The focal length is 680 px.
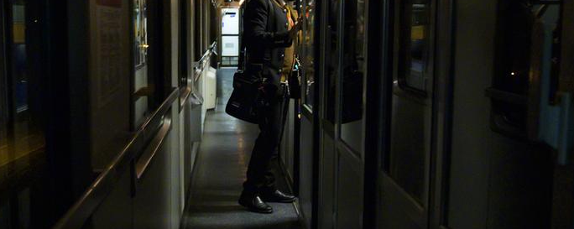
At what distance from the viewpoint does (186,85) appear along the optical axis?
198 inches

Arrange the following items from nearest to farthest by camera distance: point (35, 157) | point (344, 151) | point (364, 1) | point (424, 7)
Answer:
point (35, 157)
point (424, 7)
point (364, 1)
point (344, 151)

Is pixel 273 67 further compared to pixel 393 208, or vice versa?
pixel 273 67

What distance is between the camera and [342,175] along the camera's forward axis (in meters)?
2.88

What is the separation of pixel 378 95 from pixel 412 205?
517 mm

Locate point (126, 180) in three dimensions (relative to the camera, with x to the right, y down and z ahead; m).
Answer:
(-0.49, 0.20, 2.05)

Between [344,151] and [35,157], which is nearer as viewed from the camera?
[35,157]

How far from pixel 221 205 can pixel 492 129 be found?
3539 millimetres

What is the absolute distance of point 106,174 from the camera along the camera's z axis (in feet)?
5.30

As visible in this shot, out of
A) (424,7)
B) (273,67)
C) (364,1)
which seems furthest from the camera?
(273,67)

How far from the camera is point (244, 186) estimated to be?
4.74 meters

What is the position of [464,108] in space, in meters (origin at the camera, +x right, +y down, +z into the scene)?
(0.42, -0.01, 1.61)

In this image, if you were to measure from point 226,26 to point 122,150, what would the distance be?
71.9 feet

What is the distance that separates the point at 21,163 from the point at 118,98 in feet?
1.95

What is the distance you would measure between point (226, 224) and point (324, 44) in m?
1.66

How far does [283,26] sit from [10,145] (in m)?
3.14

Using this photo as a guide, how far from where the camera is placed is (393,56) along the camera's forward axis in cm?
217

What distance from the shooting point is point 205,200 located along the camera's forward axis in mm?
5039

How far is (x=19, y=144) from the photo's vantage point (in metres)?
1.42

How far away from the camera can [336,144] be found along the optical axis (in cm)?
300

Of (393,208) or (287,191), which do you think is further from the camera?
(287,191)

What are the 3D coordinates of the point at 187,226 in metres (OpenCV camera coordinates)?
(-0.64, 0.72, 4.36)

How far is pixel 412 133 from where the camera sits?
206 cm
